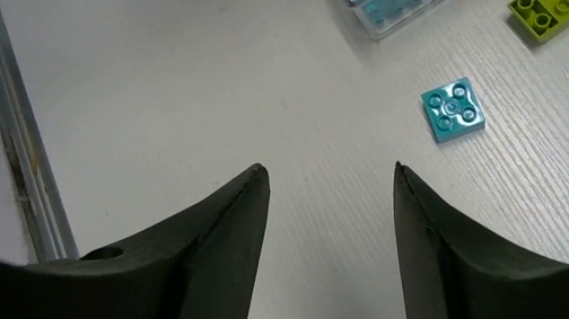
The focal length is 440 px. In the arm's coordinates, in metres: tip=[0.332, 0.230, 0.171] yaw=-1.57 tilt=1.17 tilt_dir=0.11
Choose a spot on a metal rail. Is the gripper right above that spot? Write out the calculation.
Metal rail: pixel (22, 153)
Where the gripper would land: (398, 211)
Error right in the picture ≈ -0.342 m
Error up in the picture ≈ 0.055 m
Picture right, in the arm's axes = (cos(yaw), sin(yaw)) = (cos(-1.57), sin(-1.57)) = (0.001, -1.000)
Picture up, in the arm's axes = (-sin(yaw), cos(yaw)) = (1.000, 0.001)
Move = error right × picture right + error up × picture up = -0.342 × (0.001, -1.000) + 0.055 × (1.000, 0.001) = (0.055, 0.342) m
New position = tip + move = (0.332, 0.230) + (0.055, 0.342) = (0.387, 0.572) m
Length of the move = √(0.055² + 0.342²) = 0.346 m
Lined up (within 0.02 m)? 0.346 ≥ 0.02, so no
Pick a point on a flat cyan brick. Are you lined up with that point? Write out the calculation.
Flat cyan brick: pixel (454, 109)
Where the gripper would land: (398, 211)
Error right in the picture ≈ 0.041 m
Error up in the picture ≈ 0.061 m
Picture right, in the arm's axes = (cos(yaw), sin(yaw)) = (cos(-1.57), sin(-1.57)) = (0.001, -1.000)
Picture up, in the arm's axes = (-sin(yaw), cos(yaw)) = (1.000, 0.001)
Move = error right × picture right + error up × picture up = 0.041 × (0.001, -1.000) + 0.061 × (1.000, 0.001) = (0.061, -0.041) m
New position = tip + move = (0.332, 0.230) + (0.061, -0.041) = (0.393, 0.189) m
Length of the move = √(0.061² + (-0.041)²) = 0.073 m
Lined up (within 0.02 m)? 0.073 ≥ 0.02, so no
